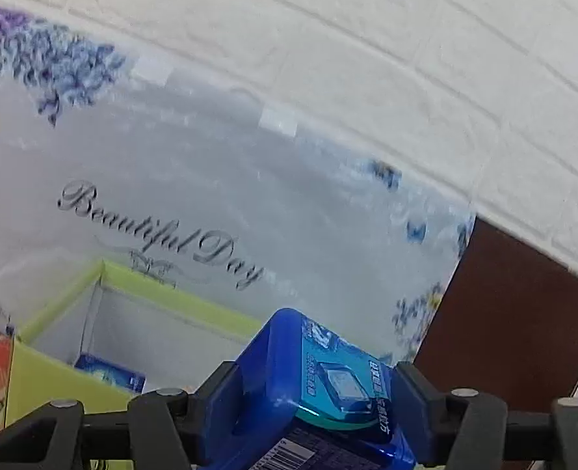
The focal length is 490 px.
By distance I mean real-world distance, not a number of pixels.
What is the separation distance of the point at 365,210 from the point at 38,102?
0.280m

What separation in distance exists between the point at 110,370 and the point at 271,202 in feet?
0.604

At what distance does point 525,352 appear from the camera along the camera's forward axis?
43.0 centimetres

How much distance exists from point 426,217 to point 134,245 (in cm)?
24.0

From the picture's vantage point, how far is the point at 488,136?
0.413 meters

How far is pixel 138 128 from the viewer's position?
355 millimetres

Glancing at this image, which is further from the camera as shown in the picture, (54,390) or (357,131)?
(357,131)

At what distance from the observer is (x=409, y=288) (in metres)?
0.403

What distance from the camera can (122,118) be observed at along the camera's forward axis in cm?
35.2

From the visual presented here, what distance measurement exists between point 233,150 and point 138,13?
0.148 m

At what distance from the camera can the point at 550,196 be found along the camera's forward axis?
431mm

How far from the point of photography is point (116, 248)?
37.0cm

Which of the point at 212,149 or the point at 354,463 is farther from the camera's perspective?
the point at 212,149

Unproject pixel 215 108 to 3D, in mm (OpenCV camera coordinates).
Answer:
(-57, -97, 361)

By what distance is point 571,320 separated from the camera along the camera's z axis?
17.04 inches

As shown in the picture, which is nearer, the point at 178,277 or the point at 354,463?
the point at 354,463

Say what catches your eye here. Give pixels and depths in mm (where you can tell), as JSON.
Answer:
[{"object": "green box", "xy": [64, 373], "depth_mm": 216}, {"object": "blue container", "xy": [311, 419]}]

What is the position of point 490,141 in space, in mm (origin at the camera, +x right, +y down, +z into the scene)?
(185, -88, 414)
